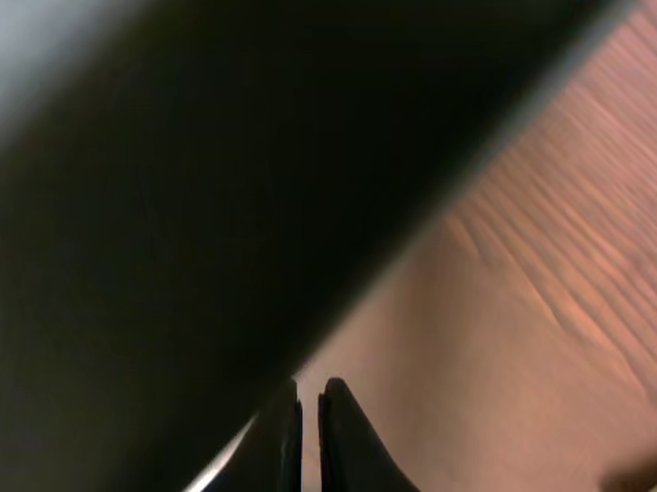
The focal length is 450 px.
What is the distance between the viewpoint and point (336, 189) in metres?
0.29

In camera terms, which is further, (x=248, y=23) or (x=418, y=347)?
(x=418, y=347)

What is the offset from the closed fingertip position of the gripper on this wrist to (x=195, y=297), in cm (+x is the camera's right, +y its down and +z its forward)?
(-7.7, -0.2, 17.8)

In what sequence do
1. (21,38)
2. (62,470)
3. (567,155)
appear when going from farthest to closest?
(567,155)
(62,470)
(21,38)

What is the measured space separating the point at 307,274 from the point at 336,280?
2.0 cm

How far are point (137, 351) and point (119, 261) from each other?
0.06 m

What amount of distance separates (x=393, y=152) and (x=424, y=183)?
0.098ft

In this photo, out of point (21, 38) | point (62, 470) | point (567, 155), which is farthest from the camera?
point (567, 155)

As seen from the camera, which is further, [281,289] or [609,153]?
[609,153]

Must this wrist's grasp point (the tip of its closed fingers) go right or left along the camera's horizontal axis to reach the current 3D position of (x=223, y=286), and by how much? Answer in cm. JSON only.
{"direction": "left", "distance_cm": 6.0}

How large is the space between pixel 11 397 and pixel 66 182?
133mm

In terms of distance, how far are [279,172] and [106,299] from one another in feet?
0.43

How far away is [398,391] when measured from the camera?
0.30 meters

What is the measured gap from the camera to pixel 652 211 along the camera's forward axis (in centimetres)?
32.7

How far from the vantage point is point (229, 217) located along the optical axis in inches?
10.79

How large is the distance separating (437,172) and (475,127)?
0.04 meters

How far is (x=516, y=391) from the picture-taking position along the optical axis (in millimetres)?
315

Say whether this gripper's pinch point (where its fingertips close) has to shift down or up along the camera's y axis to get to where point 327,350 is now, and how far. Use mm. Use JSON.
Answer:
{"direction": "down", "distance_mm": 36}

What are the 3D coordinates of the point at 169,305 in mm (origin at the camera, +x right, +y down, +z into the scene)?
(-99, 37, 269)

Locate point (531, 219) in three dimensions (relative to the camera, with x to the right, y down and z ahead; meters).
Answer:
(0.141, -0.019, 0.315)

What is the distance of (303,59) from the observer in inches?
11.13

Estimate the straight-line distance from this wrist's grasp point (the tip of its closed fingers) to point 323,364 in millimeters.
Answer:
206

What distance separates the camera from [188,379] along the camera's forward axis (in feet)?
0.90

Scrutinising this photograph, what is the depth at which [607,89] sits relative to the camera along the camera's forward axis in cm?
32.2

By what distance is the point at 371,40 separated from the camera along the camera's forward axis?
294mm

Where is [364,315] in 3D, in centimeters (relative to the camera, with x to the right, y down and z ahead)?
(2.4, 4.6, 30.0)

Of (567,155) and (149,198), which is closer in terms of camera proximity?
(149,198)
